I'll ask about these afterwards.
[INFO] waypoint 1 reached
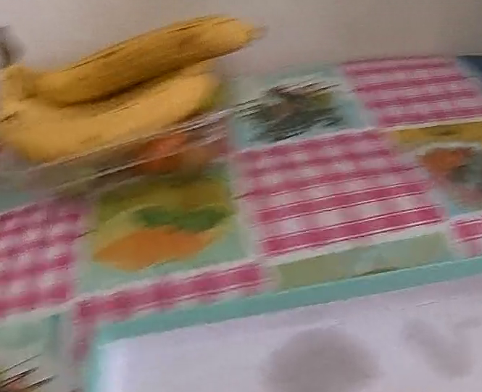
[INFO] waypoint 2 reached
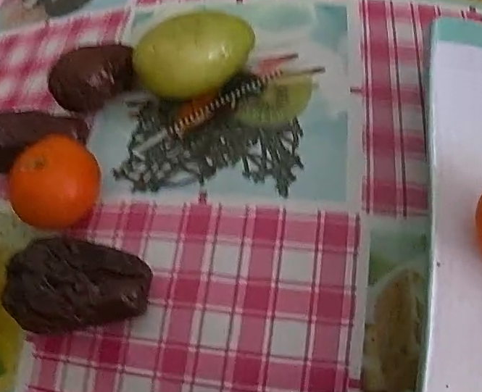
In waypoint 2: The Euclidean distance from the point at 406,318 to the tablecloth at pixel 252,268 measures 55 millimeters.
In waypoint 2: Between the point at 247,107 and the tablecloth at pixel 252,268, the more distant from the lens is the point at 247,107.
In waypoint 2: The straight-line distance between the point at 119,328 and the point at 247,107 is 101 millimeters.
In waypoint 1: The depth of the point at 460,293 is 212 millimeters.
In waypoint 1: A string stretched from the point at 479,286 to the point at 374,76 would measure 241 millimeters.
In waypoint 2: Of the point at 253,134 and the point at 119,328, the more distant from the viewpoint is the point at 253,134.
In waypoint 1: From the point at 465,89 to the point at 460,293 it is 234 millimeters.
